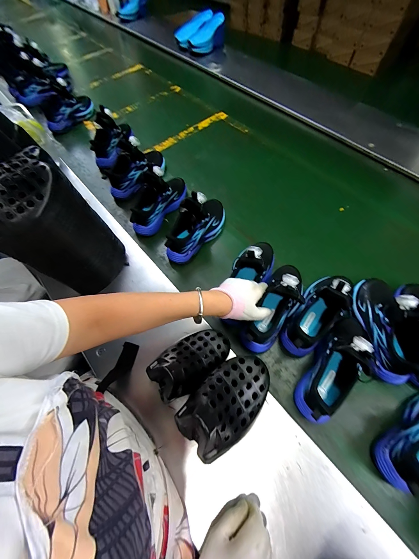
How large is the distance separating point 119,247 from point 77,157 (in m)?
0.463

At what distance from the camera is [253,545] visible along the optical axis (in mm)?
314

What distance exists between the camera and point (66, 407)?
0.208 metres

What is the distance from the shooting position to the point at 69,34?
1025 mm

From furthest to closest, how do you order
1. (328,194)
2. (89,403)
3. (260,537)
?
(328,194)
(260,537)
(89,403)

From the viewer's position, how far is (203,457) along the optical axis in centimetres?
25.8

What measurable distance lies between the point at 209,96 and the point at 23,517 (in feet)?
4.676

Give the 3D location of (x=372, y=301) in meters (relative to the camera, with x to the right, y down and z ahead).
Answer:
(0.342, 0.046, 0.493)

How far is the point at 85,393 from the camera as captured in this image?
9.41 inches

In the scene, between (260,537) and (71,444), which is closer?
(71,444)

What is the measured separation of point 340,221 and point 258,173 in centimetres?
34.5

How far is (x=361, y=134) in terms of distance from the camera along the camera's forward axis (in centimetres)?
117.5

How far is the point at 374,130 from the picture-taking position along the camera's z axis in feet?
3.709

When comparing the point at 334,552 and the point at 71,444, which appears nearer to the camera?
the point at 71,444

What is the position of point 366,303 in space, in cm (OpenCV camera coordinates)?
(33.5, 5.2, 50.0)

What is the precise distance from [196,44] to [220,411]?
5.126ft

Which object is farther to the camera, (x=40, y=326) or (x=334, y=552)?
(x=334, y=552)

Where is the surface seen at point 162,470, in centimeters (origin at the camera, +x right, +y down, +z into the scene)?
(-7.2, 29.7, 36.4)

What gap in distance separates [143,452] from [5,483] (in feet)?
0.814

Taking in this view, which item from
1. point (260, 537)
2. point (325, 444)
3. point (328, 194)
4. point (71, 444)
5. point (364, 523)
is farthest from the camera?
point (328, 194)

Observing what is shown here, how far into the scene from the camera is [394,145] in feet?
3.592

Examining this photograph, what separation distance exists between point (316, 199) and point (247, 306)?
2.064ft

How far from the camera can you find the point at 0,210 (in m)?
0.328
